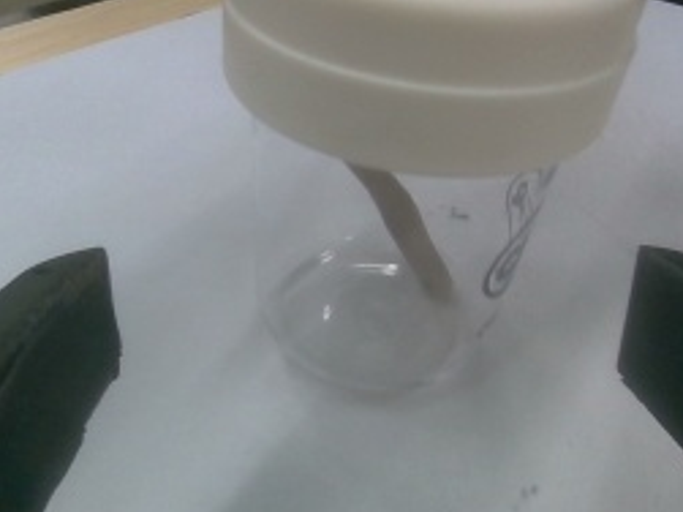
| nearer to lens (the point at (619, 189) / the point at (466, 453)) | the point at (466, 453) |
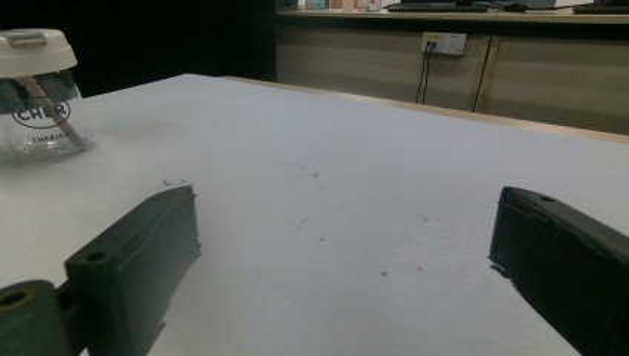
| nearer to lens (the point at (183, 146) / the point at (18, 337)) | the point at (18, 337) |
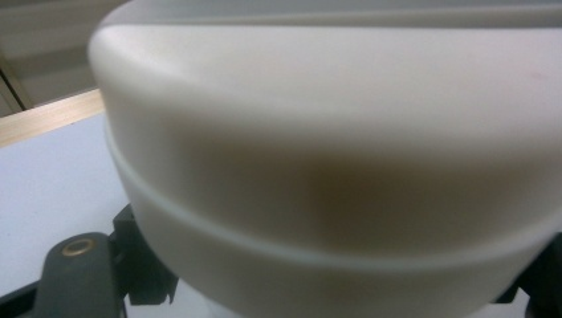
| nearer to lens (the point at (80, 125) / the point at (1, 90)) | the point at (80, 125) |
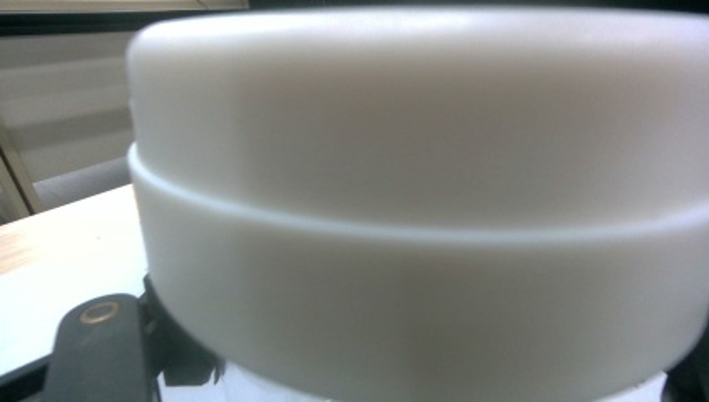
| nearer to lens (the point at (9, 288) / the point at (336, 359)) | the point at (336, 359) |
